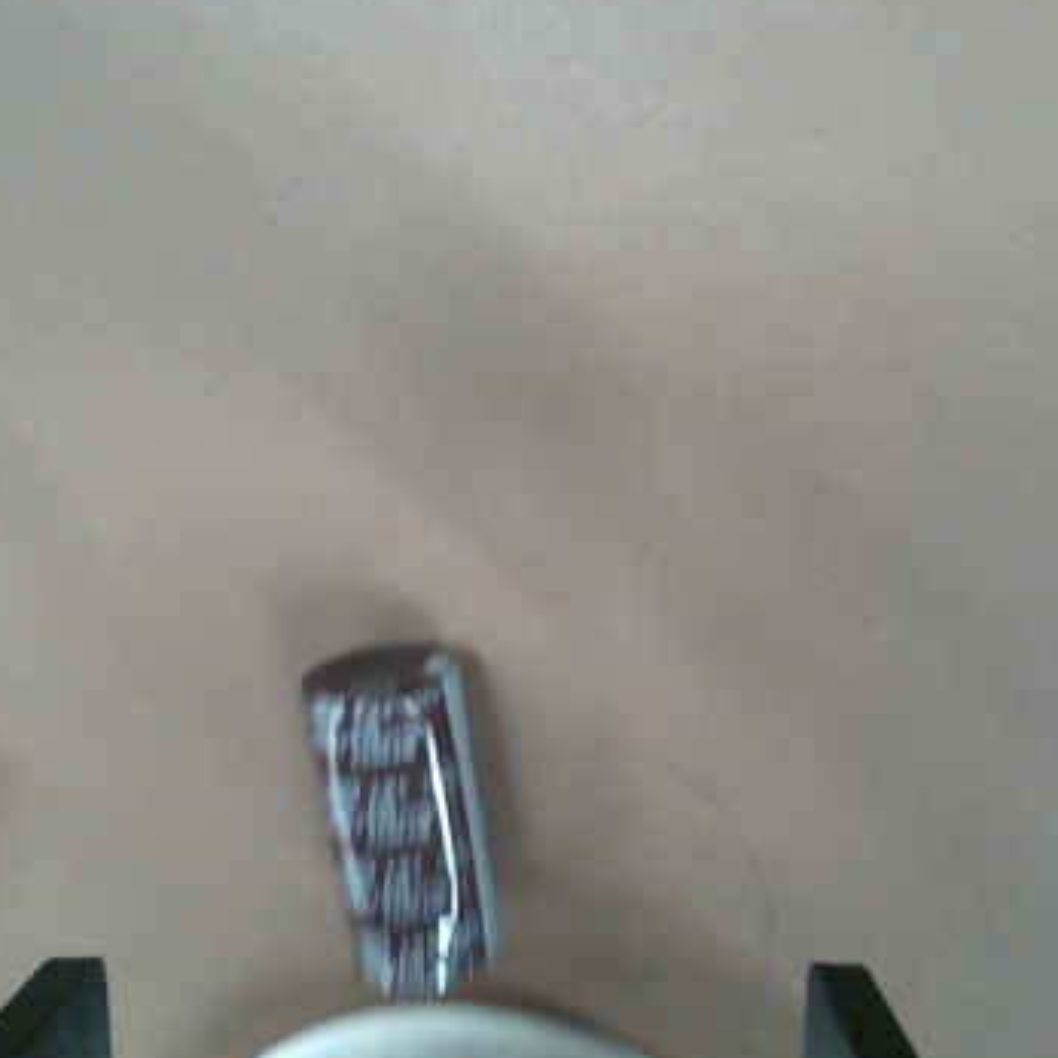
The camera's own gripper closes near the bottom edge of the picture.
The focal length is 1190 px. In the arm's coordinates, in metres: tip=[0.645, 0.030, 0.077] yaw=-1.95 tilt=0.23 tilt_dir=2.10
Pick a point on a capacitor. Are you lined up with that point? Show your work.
Capacitor: pixel (400, 812)
Going straight down, the gripper lands at: (536, 779)
Gap right in the picture: about -0.021 m
Gap up in the picture: about 0.006 m (measured parallel to the ground, though from here the point appears below the landing spot)
Picture right, in the arm's axes = (cos(yaw), sin(yaw)) = (cos(-1.95), sin(-1.95)) = (-0.370, -0.929)
Picture up, in the arm's axes = (-sin(yaw), cos(yaw)) = (0.929, -0.370)
Move = gap right * picture right + gap up * picture up = -0.021 * (-0.370, -0.929) + 0.006 * (0.929, -0.370) = (0.013, 0.017) m
New position = tip + move = (0.645, 0.030) + (0.013, 0.017) = (0.658, 0.047) m
Distance to move = sqrt(0.013^2 + 0.017^2) = 0.021 m
Lined up (within 0.02 m)? 0.021 >= 0.02, so no
